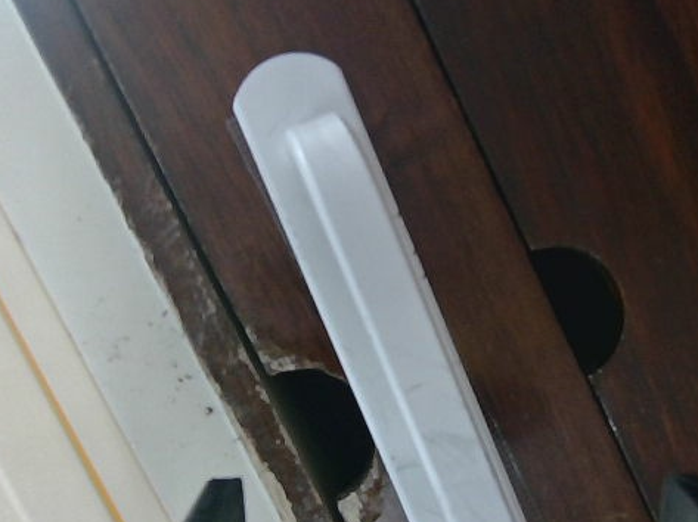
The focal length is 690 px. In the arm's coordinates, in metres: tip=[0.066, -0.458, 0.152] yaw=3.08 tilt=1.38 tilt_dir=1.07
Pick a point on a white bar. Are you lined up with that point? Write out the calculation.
White bar: pixel (295, 111)
Going straight down, the gripper lands at: (461, 467)
Offset right in the picture ≈ -0.096 m
Offset up in the picture ≈ 0.011 m
Picture right, in the arm's axes = (cos(yaw), sin(yaw)) = (cos(3.08), sin(3.08)) = (-0.998, 0.062)
Picture up, in the arm's axes = (-sin(yaw), cos(yaw)) = (-0.062, -0.998)
Move = offset right × picture right + offset up × picture up = -0.096 × (-0.998, 0.062) + 0.011 × (-0.062, -0.998) = (0.095, -0.017) m
Goal = tip + move = (0.066, -0.458) + (0.095, -0.017) = (0.161, -0.475) m
Length of the move = √(0.095² + (-0.017)²) = 0.097 m
Lined up (within 0.02 m)? 0.097 ≥ 0.02, so no
